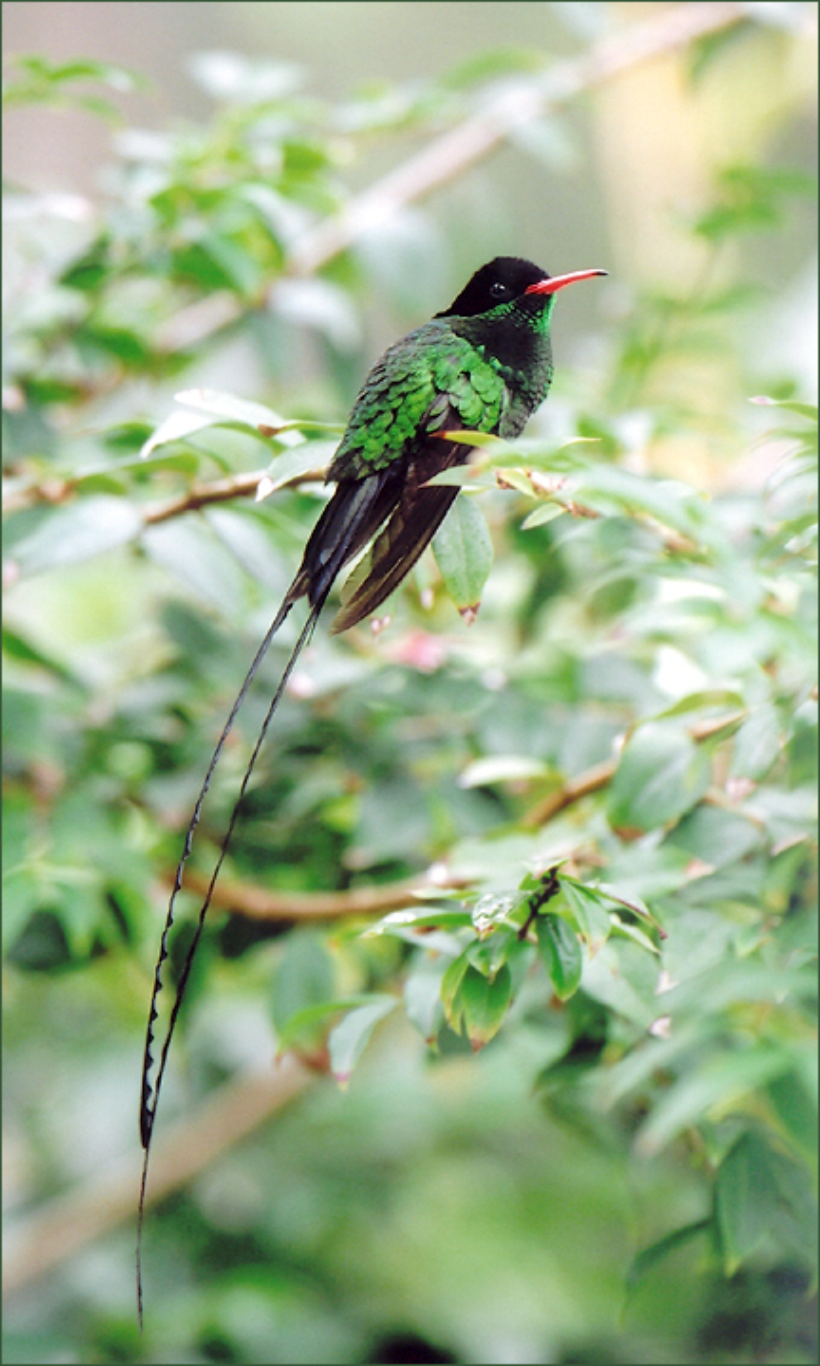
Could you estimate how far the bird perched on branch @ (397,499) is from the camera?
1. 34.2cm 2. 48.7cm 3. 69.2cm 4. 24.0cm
1.
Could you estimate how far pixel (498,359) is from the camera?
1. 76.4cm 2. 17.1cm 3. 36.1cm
3.
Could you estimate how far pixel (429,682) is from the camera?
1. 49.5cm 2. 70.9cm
1.
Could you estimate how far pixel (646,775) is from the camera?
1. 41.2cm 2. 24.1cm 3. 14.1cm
1.
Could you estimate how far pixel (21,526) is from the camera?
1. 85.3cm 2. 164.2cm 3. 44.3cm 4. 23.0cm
3.
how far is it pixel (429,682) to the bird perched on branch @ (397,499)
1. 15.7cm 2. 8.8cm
1.
